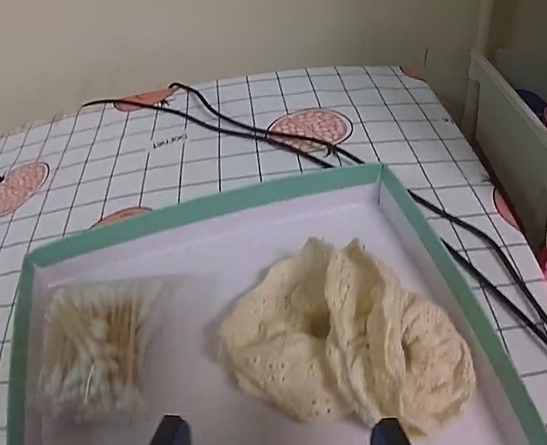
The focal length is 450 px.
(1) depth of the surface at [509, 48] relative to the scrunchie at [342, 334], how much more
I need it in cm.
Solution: Around 27.6 cm
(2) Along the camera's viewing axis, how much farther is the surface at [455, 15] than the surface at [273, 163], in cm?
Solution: Around 10.9 cm
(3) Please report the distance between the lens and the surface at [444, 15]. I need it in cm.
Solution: Around 44.6 cm
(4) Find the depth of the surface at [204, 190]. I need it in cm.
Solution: Around 32.0 cm
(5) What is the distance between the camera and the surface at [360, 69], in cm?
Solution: Around 44.0 cm
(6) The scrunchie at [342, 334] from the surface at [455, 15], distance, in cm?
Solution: Around 43.0 cm
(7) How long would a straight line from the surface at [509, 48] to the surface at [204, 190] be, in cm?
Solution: Around 39.7 cm
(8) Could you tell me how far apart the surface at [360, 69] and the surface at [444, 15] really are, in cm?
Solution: Around 12.9 cm
